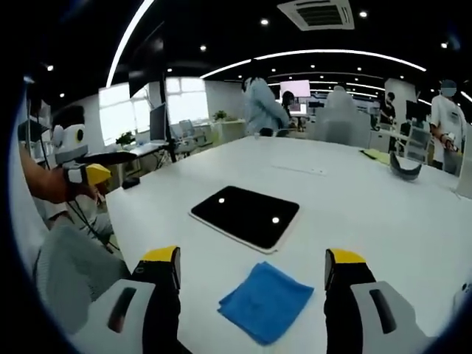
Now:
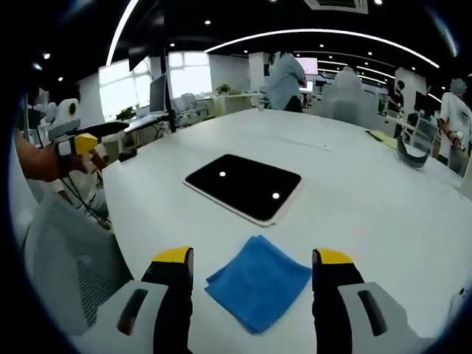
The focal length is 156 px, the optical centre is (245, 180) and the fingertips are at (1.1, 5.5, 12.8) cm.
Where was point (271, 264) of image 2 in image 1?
[276, 286]
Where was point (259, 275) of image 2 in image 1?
[266, 296]
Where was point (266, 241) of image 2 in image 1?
[270, 266]
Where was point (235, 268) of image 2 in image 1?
[244, 291]
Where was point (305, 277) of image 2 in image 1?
[308, 294]
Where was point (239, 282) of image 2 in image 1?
[248, 303]
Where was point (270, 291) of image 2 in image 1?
[276, 309]
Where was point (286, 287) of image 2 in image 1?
[291, 305]
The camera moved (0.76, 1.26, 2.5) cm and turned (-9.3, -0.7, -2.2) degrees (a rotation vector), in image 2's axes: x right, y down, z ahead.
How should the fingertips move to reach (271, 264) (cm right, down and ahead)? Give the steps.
Match in image 1: (276, 286)
Lens distortion: too large to triangulate
Depth ~ 17.0 cm
Right of the camera ~ 3.3 cm
Down from the camera ~ 10.4 cm
From the fingertips = (right, down, depth) - fingertips = (3.3, 10.4, 17.0) - (1.1, 5.5, 12.8) = (2.2, 4.9, 4.2) cm
Would the fingertips close on that exact spot? no
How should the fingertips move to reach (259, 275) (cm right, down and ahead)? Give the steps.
Match in image 1: (266, 296)
Lens distortion: too large to triangulate
Depth ~ 16.1 cm
Right of the camera ~ 1.7 cm
Down from the camera ~ 11.4 cm
From the fingertips = (right, down, depth) - fingertips = (1.7, 11.4, 16.1) - (1.1, 5.5, 12.8) = (0.6, 5.9, 3.3) cm
Would the fingertips close on that exact spot? no
